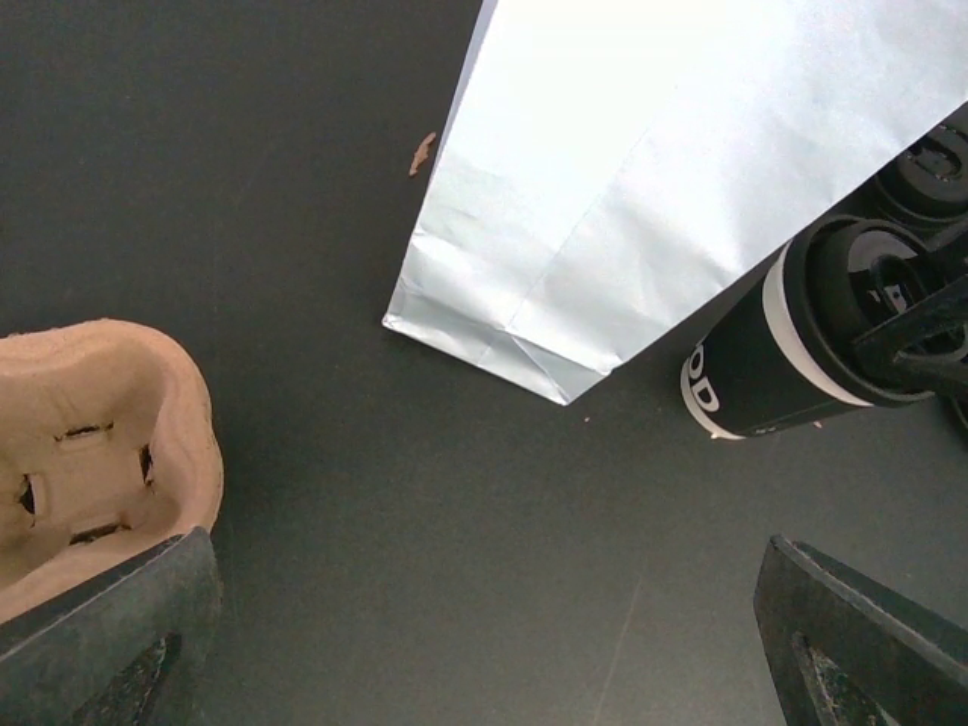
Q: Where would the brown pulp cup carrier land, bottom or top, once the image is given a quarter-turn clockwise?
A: top
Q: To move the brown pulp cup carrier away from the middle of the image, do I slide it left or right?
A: left
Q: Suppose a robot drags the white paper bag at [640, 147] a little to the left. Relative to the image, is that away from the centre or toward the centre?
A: toward the centre
